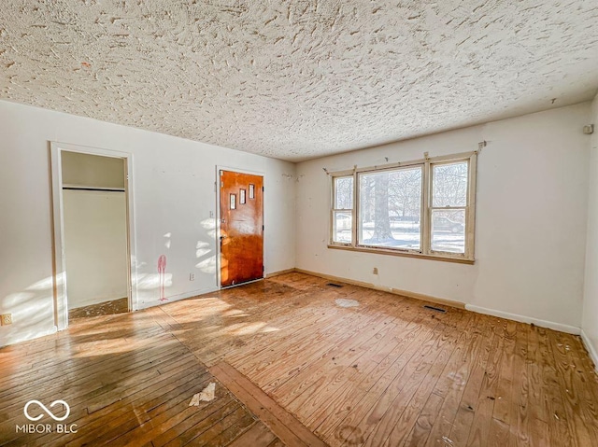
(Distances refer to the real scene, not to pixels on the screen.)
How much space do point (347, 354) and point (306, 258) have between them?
3.21 m

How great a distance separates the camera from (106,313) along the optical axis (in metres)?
3.32

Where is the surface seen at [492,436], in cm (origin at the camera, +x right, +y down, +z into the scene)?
(118, 130, 146)

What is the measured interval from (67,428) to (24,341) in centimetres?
186

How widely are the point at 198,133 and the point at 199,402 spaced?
3.32m

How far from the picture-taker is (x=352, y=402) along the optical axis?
5.65ft

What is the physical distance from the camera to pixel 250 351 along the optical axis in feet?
7.78

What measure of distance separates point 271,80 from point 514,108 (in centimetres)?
280

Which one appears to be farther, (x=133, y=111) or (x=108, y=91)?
(x=133, y=111)

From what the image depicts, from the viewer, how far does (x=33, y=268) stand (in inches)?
104

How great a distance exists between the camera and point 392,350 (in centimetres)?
239

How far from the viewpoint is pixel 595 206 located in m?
2.34

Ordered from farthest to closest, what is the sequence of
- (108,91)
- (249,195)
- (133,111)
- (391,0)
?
(249,195) > (133,111) > (108,91) > (391,0)

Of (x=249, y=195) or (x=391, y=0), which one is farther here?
(x=249, y=195)

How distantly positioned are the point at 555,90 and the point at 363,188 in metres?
2.64

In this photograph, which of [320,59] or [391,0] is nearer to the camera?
[391,0]

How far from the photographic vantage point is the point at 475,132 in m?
3.28

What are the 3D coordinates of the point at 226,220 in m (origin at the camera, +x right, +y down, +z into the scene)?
(-1.32, -0.05, 4.38)

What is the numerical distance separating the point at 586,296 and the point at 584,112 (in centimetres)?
197

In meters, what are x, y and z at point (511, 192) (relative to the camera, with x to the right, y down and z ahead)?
(2.69, -0.39, 3.03)

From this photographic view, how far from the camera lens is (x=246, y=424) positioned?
1.54m

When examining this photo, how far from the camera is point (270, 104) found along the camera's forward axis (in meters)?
2.62

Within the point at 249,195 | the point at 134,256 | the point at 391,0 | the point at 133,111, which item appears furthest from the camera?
the point at 249,195
